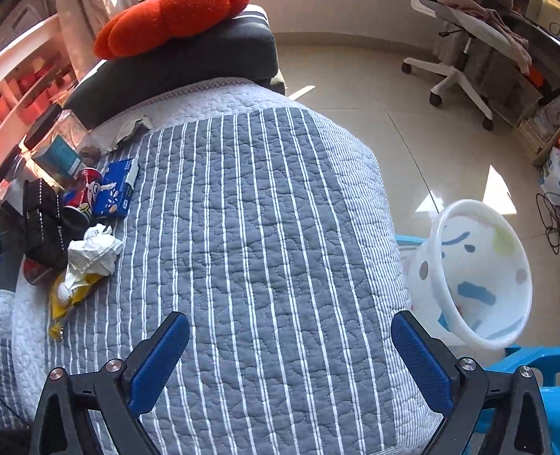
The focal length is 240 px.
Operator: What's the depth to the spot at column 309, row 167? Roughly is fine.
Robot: around 12 inches
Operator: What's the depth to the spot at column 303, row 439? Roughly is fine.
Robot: around 7 inches
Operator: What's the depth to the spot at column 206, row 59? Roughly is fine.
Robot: around 16 inches
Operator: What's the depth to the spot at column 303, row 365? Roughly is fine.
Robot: around 8 inches
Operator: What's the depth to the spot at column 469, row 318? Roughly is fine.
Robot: around 11 inches
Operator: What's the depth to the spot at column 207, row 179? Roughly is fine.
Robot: around 12 inches
